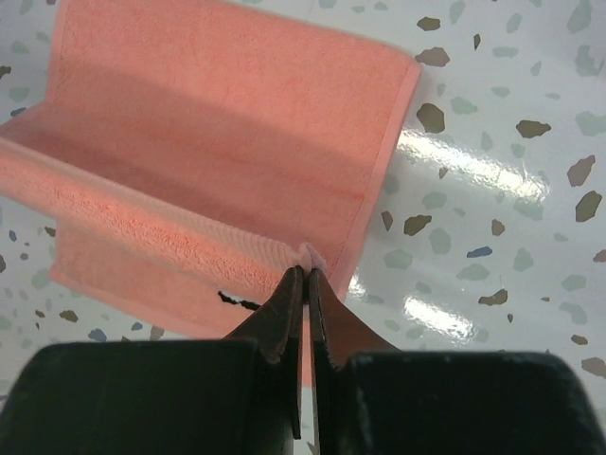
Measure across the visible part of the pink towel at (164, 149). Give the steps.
Real size ≈ 26.2 cm
Edge pixels: (35, 107), (368, 217)
Size in pixels = √((368 - 35)² + (217 - 107)²) = 351 px
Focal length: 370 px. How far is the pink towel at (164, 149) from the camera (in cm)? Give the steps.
Depth = focal length · real size / size in pixels = 370 · 26.2 / 351 = 27.6 cm
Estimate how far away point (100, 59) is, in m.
0.27
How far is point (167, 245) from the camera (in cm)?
16.6
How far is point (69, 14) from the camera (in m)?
0.27
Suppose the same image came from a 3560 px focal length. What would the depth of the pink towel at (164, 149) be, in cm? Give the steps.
Depth = focal length · real size / size in pixels = 3560 · 26.2 / 351 = 265.7 cm
